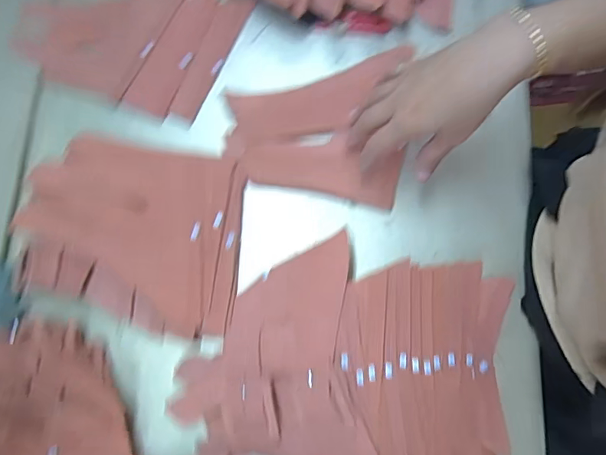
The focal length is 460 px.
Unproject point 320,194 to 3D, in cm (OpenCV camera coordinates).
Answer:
(1.8, -3.4, 47.4)

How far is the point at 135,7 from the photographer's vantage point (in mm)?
507

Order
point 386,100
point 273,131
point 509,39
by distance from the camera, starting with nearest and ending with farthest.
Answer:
point 509,39
point 386,100
point 273,131

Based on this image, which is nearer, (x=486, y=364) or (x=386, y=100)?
(x=386, y=100)

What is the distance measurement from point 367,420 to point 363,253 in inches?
6.00

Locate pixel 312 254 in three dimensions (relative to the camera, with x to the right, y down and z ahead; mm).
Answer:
(9, 24, 422)

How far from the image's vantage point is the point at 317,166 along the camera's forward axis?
0.466 metres

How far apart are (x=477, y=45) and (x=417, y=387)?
276mm

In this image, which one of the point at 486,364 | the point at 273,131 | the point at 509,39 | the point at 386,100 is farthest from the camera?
the point at 273,131

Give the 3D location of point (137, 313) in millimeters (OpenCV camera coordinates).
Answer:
(-154, 80, 435)

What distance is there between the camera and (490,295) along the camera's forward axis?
0.435m

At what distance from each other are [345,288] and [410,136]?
143 millimetres

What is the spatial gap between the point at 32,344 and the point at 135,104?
0.838 ft

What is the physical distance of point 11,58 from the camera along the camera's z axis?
525 mm

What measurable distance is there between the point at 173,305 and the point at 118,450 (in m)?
0.127

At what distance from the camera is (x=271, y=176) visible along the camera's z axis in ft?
1.537

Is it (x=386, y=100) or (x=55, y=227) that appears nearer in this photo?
(x=386, y=100)

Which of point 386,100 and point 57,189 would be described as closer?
point 386,100

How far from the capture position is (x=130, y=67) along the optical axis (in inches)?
19.82

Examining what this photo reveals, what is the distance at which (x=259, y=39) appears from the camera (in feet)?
1.592

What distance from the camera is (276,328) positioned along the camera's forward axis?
40.8 cm

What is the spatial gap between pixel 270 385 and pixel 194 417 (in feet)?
0.257

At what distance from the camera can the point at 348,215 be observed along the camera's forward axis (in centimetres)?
46.7
